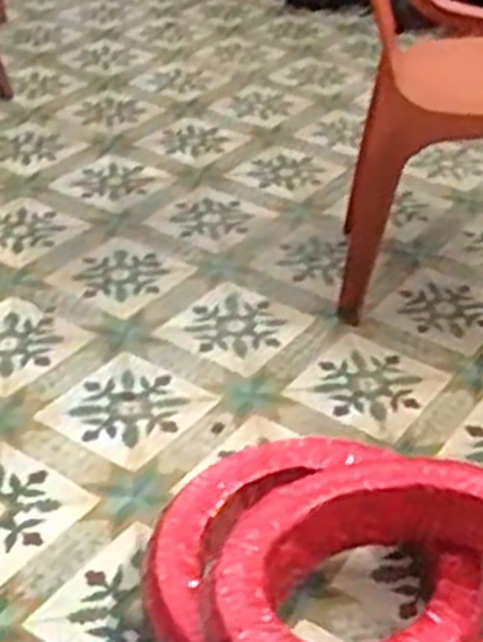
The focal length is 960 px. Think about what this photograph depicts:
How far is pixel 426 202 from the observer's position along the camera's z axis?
2074 millimetres

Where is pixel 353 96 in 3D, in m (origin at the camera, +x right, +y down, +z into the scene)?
(0.283, -0.566, 2.401)

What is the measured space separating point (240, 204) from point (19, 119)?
65.5 cm

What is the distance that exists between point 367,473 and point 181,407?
0.428 m

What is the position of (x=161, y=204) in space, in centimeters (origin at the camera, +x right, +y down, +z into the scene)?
(-16.8, -24.7, 205.6)

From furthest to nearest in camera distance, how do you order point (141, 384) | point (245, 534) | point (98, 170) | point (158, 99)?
point (158, 99), point (98, 170), point (141, 384), point (245, 534)

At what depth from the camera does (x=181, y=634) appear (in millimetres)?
1103

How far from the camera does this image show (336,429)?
4.896ft

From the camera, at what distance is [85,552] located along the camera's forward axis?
132.5 centimetres

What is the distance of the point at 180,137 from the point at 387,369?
0.927 m

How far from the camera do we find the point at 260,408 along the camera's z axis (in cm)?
153.0

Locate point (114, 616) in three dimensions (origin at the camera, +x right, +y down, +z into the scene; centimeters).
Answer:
(-15.8, 37.0, 123.5)

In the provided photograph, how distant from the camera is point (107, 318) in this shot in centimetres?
175.5

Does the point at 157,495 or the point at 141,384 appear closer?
the point at 157,495

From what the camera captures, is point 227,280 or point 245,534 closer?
point 245,534

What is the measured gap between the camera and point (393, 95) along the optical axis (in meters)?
1.606

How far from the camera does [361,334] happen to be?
5.437ft

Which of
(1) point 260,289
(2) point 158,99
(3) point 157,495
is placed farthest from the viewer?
(2) point 158,99

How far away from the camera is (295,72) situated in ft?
8.521

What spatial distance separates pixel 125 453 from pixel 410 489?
1.612ft

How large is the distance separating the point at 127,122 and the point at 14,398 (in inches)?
39.26

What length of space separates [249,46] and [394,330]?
4.432 feet

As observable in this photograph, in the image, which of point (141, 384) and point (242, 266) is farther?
point (242, 266)
